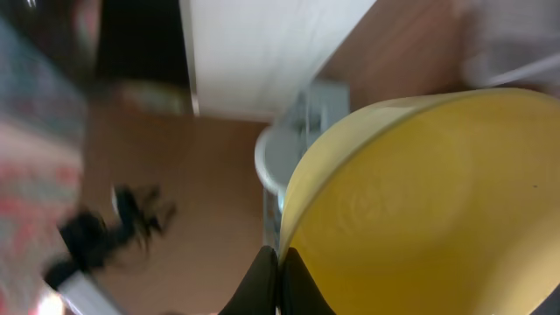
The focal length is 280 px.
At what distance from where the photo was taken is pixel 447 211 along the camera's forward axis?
13.7 cm

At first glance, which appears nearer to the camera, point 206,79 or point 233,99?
point 206,79

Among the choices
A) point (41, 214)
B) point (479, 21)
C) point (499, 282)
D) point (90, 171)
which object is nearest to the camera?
point (499, 282)

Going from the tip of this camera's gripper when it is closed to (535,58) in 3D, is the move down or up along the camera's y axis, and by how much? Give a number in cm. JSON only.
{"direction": "up", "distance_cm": 11.8}

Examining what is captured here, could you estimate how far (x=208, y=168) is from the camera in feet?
3.761

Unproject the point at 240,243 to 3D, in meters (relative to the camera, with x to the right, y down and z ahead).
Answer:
(-0.147, 0.342, 1.115)

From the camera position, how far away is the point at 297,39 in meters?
0.723

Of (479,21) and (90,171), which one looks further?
(90,171)

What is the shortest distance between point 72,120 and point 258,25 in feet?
3.088

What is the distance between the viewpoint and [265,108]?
1.235 meters

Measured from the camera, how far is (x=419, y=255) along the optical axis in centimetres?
14.1

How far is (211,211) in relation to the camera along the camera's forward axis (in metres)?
1.115

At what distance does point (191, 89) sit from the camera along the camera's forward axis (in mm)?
1080

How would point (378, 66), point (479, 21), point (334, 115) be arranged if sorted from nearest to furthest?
point (479, 21) < point (378, 66) < point (334, 115)

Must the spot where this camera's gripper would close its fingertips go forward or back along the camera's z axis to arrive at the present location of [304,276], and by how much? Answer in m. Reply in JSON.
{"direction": "back", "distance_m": 0.024}

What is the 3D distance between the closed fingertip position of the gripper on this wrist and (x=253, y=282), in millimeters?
28

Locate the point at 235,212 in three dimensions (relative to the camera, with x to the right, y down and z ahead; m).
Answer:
(-0.166, 0.221, 1.133)

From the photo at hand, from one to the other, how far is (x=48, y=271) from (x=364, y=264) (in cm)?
67.0

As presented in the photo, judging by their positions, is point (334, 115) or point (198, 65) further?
point (198, 65)

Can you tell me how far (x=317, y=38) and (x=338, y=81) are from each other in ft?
0.432

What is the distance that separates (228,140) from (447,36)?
3.006 feet

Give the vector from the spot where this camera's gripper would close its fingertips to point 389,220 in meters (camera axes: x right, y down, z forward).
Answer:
(0.056, -0.003, 0.046)

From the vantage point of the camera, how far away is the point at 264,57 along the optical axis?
81.3 cm

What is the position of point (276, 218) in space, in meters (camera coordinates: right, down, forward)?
(-0.002, 0.232, 1.071)

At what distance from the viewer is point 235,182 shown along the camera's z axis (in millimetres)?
1158

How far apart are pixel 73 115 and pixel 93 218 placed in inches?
28.84

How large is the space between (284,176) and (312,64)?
0.360 m
